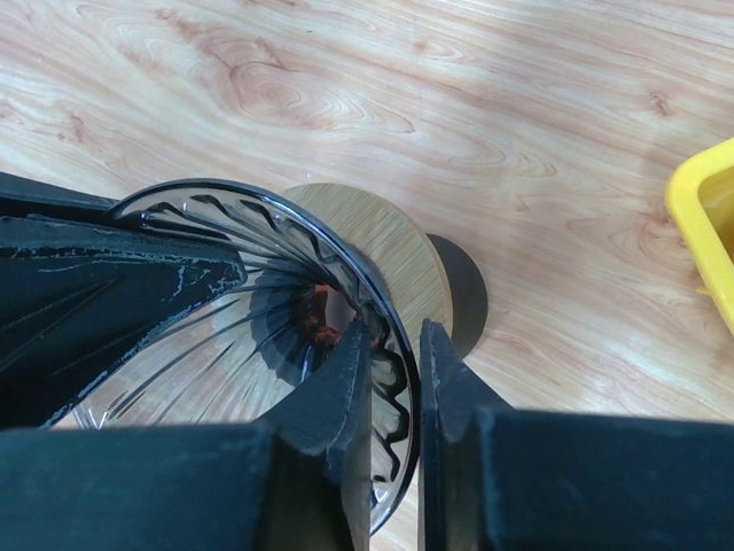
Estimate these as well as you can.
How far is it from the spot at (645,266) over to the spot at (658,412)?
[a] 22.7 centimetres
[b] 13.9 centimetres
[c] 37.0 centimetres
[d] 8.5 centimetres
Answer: [d] 8.5 centimetres
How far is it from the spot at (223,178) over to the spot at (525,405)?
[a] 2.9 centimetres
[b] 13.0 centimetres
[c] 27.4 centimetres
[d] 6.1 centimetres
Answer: [c] 27.4 centimetres
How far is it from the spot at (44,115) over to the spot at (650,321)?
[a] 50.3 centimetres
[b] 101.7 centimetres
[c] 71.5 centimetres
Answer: [a] 50.3 centimetres
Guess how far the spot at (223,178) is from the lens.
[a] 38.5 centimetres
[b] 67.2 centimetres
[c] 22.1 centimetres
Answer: [a] 38.5 centimetres
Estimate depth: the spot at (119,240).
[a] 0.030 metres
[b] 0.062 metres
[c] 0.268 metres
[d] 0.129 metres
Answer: [d] 0.129 metres
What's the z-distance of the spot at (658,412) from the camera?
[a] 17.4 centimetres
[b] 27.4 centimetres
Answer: [b] 27.4 centimetres
